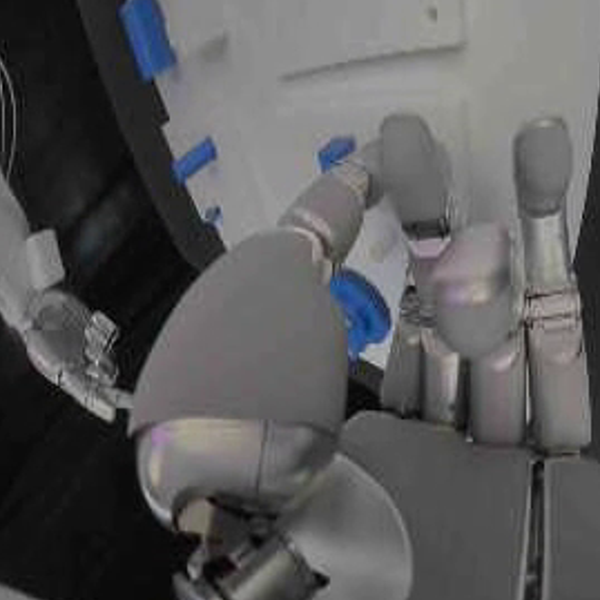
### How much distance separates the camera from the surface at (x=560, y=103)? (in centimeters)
6.7 centimeters

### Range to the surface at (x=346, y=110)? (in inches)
5.1 inches

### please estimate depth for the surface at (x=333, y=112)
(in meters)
0.137 meters

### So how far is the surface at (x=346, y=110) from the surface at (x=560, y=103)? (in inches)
3.7 inches

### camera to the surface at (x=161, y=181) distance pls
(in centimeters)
53.5 centimeters

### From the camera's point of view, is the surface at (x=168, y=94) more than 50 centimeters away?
no

